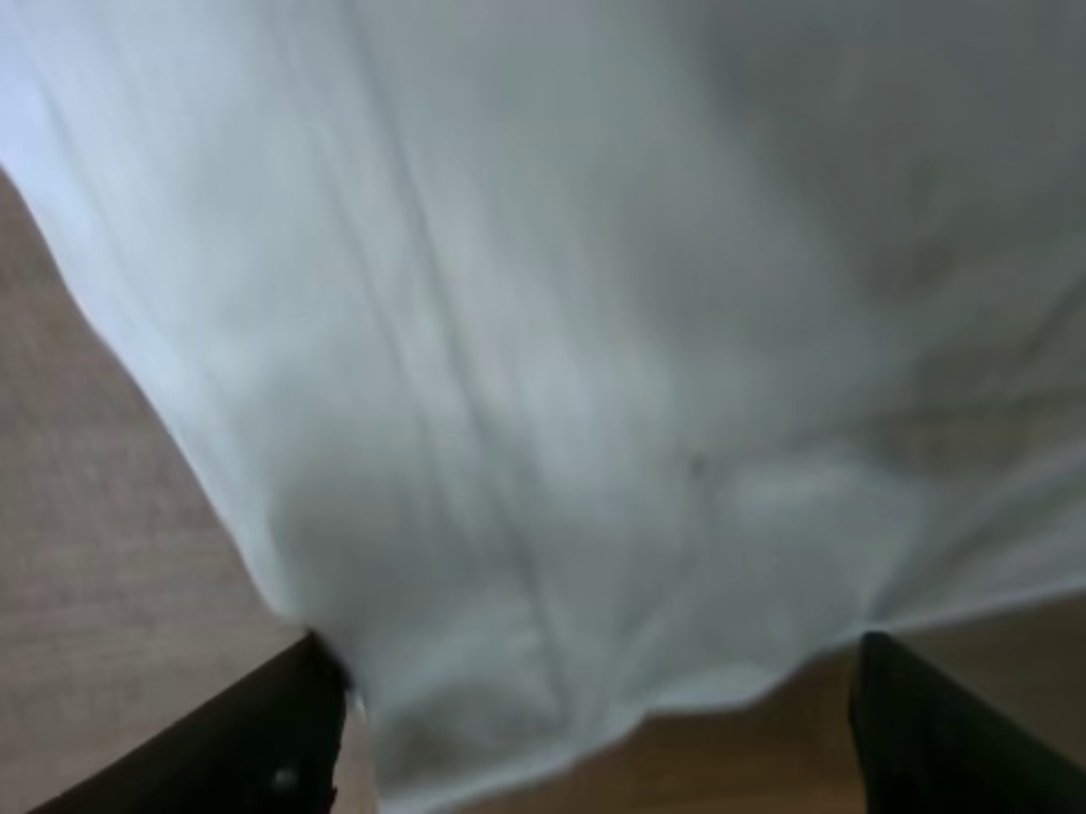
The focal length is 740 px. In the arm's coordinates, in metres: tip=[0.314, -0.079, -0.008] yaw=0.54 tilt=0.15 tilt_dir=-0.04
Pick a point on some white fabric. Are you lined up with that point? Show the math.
White fabric: at (695, 331)
Where the gripper would land: (592, 645)
Offset right in the picture ≈ 0.011 m
Offset up in the picture ≈ 0.046 m
Picture right, in the arm's axes = (cos(yaw), sin(yaw)) = (cos(0.54), sin(0.54)) = (0.858, 0.514)
Picture up, in the arm's axes = (-sin(yaw), cos(yaw)) = (-0.514, 0.858)
Move = offset right × picture right + offset up × picture up = 0.011 × (0.858, 0.514) + 0.046 × (-0.514, 0.858) = (-0.014, 0.045) m
New position = tip + move = (0.314, -0.079) + (-0.014, 0.045) = (0.300, -0.034) m
Distance to move = √((-0.014)² + 0.045²) = 0.047 m
Lined up (within 0.02 m)? 0.047 ≥ 0.02, so no
